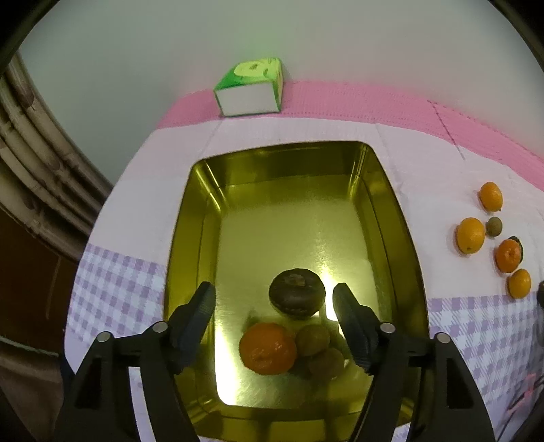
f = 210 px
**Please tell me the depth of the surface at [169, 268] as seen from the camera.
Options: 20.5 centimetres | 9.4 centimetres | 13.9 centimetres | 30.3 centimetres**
13.9 centimetres

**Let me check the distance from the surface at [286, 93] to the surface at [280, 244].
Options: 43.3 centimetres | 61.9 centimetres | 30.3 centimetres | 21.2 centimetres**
30.3 centimetres

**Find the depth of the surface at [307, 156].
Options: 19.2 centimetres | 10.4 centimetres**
19.2 centimetres

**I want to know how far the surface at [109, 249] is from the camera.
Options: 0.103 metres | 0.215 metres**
0.215 metres

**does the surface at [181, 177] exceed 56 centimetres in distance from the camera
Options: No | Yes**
No

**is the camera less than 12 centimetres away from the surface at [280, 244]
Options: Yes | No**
No

